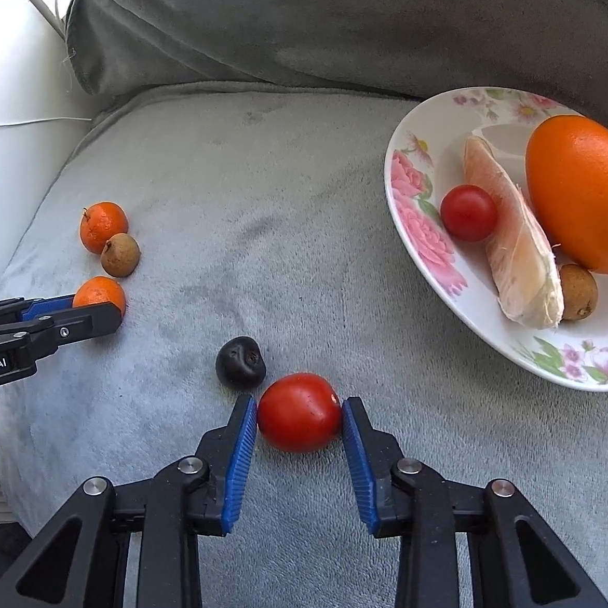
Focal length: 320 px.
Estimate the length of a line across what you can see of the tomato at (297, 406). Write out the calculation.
Real size ≈ 3.0 cm
Edges: (292, 374), (305, 452)
Apparent size = √((305 − 292)² + (452 − 374)²) = 79 px
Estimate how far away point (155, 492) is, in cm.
6.1
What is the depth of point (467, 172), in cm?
13.0
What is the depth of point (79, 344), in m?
0.187
